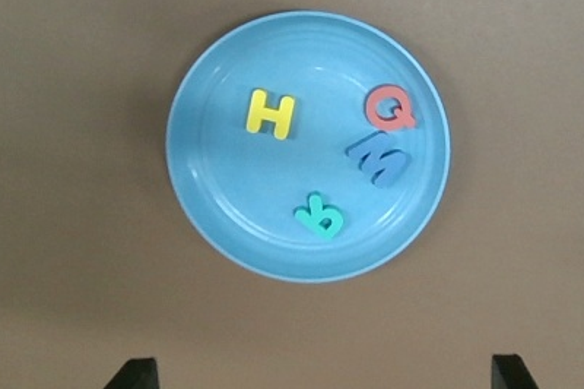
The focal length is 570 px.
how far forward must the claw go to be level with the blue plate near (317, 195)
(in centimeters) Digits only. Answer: 25.6
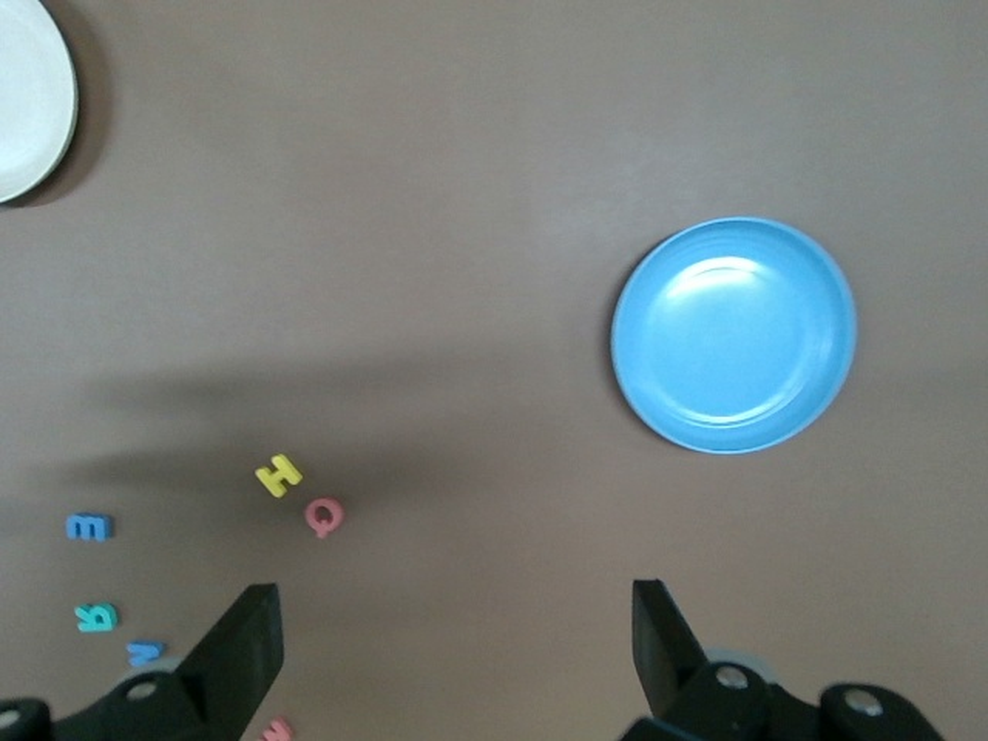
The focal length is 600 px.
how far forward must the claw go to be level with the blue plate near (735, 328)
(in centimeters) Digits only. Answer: 35.5
